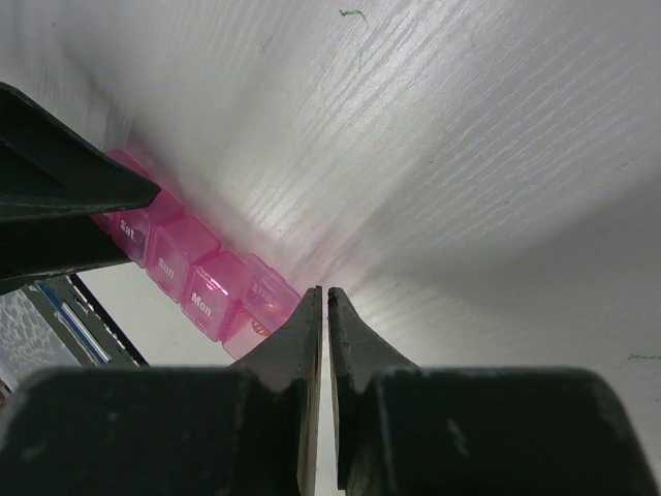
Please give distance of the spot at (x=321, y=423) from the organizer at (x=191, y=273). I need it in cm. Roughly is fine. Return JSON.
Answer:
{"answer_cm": 11}
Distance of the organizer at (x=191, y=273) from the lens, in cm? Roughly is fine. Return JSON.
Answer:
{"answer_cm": 19}
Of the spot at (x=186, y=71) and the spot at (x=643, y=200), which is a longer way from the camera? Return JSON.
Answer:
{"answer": "spot at (x=186, y=71)"}
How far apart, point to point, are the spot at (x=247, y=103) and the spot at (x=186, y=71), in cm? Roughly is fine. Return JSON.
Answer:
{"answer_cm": 3}
